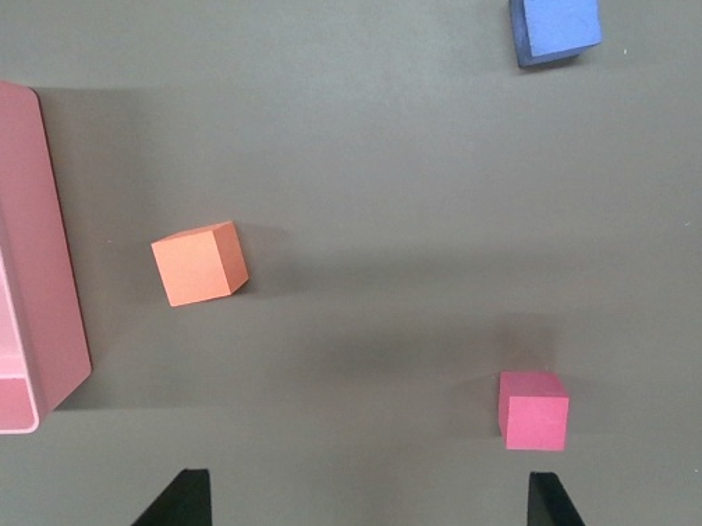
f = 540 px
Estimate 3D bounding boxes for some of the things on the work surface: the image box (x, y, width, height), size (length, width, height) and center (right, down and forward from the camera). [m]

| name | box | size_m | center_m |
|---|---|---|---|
| orange cube | [152, 221, 97, 85] | [0.065, 0.065, 0.066] | [-0.139, -0.004, 0.543] |
| pink cube | [499, 372, 71, 79] | [0.064, 0.064, 0.061] | [0.183, 0.149, 0.541] |

